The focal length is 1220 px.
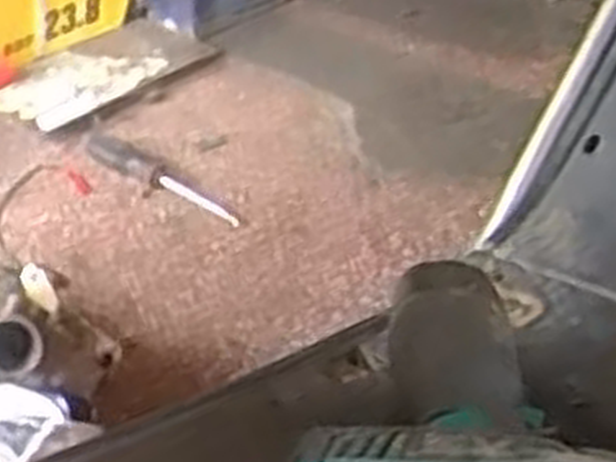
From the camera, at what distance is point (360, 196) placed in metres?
1.136

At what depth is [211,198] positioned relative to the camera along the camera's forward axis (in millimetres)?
1114

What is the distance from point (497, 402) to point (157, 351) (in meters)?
0.500

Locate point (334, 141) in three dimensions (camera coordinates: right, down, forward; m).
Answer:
(0.025, -0.089, 1.224)

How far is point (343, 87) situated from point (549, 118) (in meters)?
0.591

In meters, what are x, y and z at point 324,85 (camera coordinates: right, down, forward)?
(0.016, -0.154, 1.303)

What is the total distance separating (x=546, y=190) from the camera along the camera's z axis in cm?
70.1

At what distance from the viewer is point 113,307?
99.9 cm

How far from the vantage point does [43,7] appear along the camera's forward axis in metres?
1.302

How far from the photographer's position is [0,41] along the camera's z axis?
126.0 centimetres

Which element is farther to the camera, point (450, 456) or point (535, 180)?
point (535, 180)

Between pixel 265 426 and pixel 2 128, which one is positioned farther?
pixel 2 128

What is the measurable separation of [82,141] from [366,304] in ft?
1.174

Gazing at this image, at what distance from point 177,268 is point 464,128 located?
1.143 ft

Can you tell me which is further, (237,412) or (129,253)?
(129,253)

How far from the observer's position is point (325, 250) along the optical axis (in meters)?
1.068

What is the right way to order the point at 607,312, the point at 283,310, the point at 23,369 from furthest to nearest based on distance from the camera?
the point at 283,310, the point at 23,369, the point at 607,312

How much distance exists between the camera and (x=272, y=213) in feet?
3.657

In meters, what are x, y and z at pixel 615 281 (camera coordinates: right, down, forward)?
(0.156, 0.026, 0.643)

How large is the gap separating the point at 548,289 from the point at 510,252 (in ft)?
0.130

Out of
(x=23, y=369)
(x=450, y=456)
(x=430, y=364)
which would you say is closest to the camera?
(x=450, y=456)

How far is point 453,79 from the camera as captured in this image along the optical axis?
1308 millimetres

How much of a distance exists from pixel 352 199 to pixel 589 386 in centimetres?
57.8
